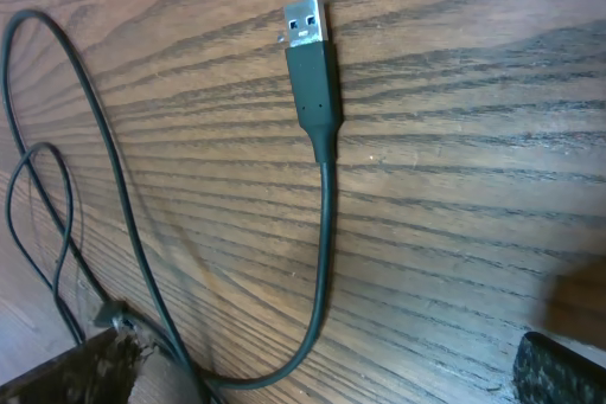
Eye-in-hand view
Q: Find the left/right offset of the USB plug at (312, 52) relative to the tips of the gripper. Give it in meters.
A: 0.006 left
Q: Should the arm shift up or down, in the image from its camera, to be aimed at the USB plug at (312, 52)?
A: up
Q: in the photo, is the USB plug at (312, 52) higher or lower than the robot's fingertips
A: higher
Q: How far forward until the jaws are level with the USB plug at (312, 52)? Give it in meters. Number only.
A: 0.052
